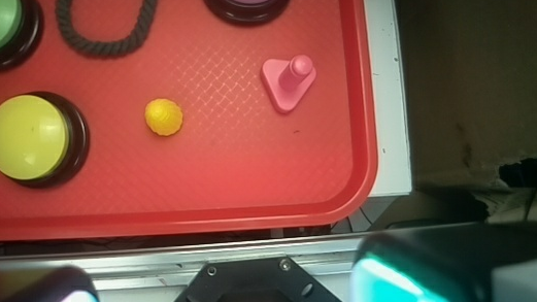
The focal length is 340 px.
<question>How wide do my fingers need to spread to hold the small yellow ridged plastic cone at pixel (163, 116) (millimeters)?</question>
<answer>31 mm</answer>
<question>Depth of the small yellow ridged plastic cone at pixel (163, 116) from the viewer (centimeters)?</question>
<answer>28.1 cm</answer>
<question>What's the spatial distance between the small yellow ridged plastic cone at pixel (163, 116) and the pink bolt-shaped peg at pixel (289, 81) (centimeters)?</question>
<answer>10.8 cm</answer>
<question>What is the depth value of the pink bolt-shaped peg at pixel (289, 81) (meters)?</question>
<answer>0.282 m</answer>
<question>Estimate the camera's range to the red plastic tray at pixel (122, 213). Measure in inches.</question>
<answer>11.7 in</answer>
